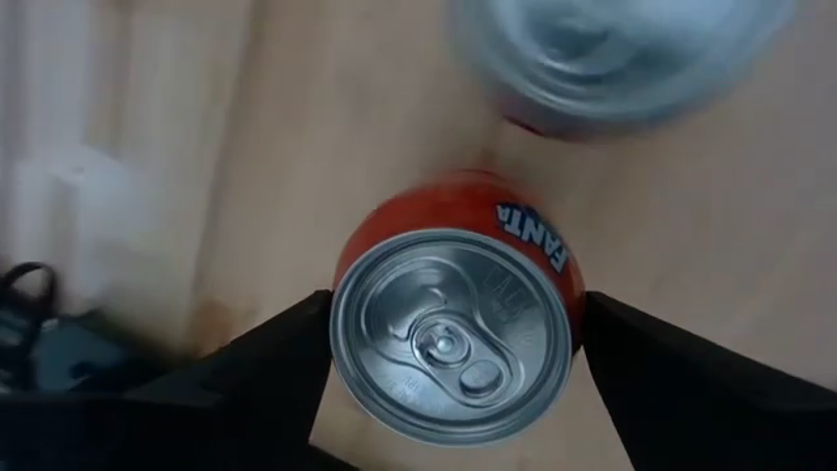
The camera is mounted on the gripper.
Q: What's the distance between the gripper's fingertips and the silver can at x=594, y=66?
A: Something like 6.5 cm.
